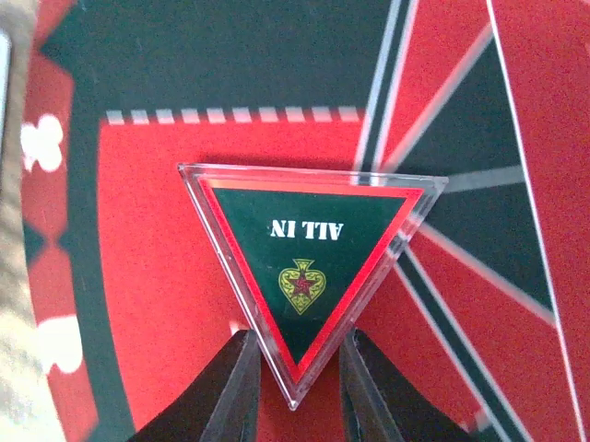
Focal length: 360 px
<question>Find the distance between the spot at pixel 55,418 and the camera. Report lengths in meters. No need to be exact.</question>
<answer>0.10</answer>
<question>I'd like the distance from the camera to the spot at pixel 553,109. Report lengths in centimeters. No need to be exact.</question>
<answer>10</answer>
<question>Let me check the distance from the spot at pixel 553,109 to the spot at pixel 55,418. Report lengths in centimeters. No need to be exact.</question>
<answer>17</answer>
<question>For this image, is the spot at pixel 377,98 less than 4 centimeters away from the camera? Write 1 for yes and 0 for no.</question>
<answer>0</answer>
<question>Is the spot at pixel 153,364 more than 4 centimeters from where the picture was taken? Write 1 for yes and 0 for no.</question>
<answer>1</answer>
